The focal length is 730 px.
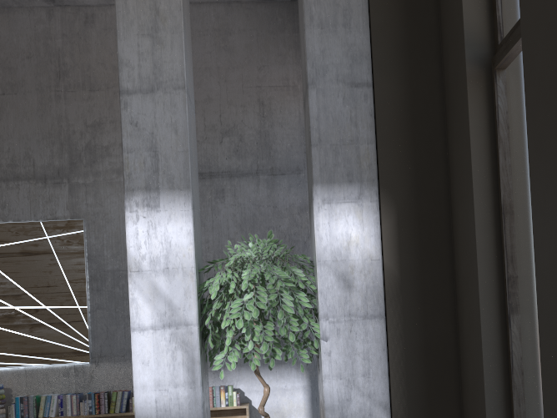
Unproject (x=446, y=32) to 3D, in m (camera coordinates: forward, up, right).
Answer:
(4.58, 1.06, 1.02)

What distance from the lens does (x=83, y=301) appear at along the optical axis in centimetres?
778

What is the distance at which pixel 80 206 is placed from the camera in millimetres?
7971

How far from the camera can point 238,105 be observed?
8166mm

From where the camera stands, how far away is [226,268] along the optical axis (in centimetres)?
448

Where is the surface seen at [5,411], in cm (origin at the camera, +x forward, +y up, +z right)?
(737, -205, -277)

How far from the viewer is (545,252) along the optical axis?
299 cm

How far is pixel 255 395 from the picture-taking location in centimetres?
766

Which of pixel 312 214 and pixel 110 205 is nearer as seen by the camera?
pixel 312 214

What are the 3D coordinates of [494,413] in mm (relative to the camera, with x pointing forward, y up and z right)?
(3850, -1113, 1188)

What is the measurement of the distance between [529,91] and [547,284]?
832mm

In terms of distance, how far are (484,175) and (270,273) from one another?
1369mm

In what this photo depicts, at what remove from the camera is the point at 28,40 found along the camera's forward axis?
8.25 metres

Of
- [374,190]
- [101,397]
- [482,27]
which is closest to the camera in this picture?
[482,27]

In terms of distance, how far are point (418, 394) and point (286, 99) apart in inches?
178

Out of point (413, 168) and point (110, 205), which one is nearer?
point (413, 168)

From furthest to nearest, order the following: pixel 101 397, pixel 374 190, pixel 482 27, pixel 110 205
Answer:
pixel 110 205 > pixel 101 397 > pixel 374 190 > pixel 482 27

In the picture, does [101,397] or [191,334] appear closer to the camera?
[191,334]

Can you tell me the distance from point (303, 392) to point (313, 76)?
4.08m

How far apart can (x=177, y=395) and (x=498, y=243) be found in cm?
208

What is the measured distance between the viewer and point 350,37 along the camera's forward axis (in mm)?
4715

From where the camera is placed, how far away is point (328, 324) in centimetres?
442

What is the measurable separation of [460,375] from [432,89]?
1788 millimetres
